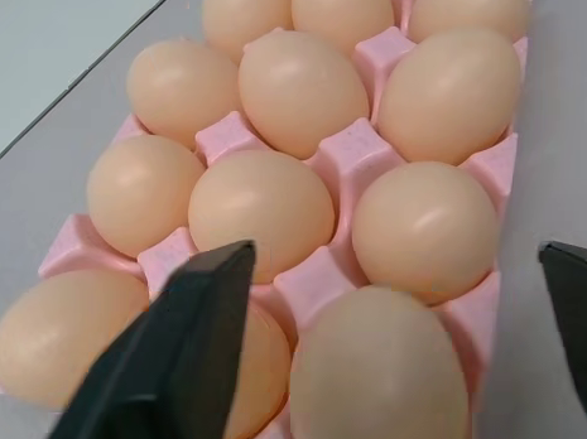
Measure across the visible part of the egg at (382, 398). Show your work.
True size ≈ 3.7 cm
Edge pixels: (292, 433), (461, 369)
Size in pixels = √((461 - 292)² + (433 - 369)²) = 181 px
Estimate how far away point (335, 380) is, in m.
0.10
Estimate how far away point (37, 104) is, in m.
0.25
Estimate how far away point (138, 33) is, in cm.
27.4
